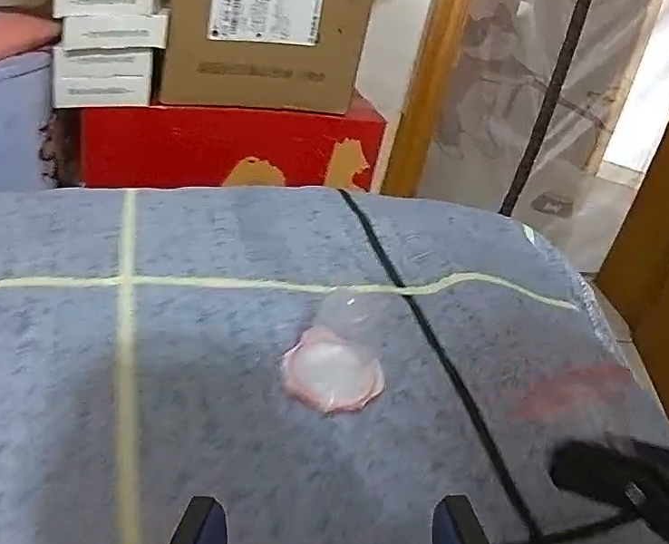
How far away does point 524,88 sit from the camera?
120.8cm

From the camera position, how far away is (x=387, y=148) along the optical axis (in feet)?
3.07

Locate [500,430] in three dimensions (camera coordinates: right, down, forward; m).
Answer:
(0.078, 0.072, 0.245)

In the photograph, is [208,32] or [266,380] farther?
[208,32]

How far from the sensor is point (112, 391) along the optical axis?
0.22 m

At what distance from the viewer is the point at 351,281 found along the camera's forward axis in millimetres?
323

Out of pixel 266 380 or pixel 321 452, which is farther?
pixel 266 380

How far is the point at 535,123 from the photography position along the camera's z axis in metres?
1.27

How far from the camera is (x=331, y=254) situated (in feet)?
1.13

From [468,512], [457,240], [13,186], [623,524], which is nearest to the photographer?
[468,512]

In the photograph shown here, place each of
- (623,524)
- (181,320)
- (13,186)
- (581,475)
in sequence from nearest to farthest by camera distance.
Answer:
(581,475) < (623,524) < (181,320) < (13,186)

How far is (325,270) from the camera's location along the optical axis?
1.077 feet

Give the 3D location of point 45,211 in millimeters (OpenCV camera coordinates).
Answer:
(-184, -45, 324)

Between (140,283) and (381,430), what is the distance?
0.479 ft

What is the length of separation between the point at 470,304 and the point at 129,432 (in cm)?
20.4

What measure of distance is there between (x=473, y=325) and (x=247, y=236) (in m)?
0.14

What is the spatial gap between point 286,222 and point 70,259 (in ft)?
0.46

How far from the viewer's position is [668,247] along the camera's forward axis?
125.6 centimetres

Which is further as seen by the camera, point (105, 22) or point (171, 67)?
point (171, 67)

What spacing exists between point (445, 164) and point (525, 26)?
15.30 inches

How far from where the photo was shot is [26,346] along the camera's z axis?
0.746ft

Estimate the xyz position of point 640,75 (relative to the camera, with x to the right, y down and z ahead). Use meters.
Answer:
(0.771, -0.534, 1.217)

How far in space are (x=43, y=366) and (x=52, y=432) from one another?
38mm
